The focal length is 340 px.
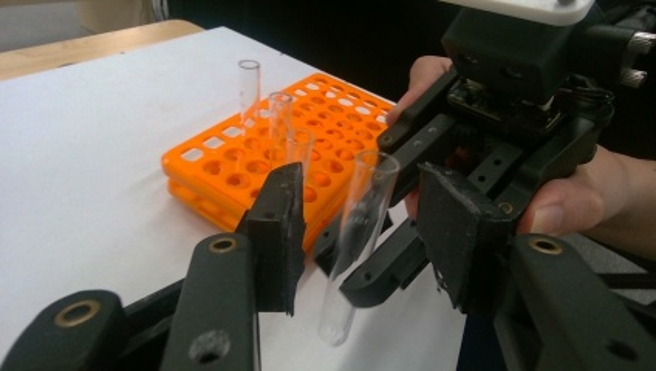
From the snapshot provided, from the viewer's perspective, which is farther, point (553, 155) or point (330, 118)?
point (330, 118)

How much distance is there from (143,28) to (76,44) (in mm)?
110

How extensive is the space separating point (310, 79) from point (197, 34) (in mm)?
257

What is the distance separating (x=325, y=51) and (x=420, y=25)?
13.01 inches

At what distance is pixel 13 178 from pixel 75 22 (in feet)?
6.991

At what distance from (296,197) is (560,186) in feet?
0.346

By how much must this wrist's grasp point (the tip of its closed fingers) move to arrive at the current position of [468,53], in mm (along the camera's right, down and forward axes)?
(44, -52, 16)

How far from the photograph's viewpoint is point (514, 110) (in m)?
0.140

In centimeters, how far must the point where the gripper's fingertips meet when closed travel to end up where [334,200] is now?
15.4

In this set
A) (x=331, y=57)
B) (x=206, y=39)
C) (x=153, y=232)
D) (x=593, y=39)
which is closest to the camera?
(x=593, y=39)

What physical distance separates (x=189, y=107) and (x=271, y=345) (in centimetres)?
28.4

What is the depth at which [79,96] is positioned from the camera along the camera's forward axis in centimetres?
35.5

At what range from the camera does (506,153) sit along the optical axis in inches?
5.41

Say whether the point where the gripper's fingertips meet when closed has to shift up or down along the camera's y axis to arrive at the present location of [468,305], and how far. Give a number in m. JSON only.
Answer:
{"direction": "down", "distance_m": 0.025}

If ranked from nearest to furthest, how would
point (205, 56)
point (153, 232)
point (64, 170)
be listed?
point (153, 232) → point (64, 170) → point (205, 56)

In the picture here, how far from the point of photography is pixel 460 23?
0.413 ft

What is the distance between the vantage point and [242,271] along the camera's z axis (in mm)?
64

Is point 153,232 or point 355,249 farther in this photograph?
point 153,232

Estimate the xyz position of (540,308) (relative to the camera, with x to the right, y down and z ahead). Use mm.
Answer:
(34, 20, 53)

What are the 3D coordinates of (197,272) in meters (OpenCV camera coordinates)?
(-0.025, 0.017, 0.064)

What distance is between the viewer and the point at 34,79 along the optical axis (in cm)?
36.0

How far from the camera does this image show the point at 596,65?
110mm

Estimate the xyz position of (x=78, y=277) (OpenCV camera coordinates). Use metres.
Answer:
(-0.164, 0.060, 0.219)

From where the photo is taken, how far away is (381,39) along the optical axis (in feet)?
3.253

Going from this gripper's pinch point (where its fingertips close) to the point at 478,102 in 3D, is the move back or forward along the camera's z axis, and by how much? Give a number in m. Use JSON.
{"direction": "forward", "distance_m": 0.037}

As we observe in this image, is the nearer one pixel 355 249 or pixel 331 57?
pixel 355 249

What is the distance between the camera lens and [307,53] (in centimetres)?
116.8
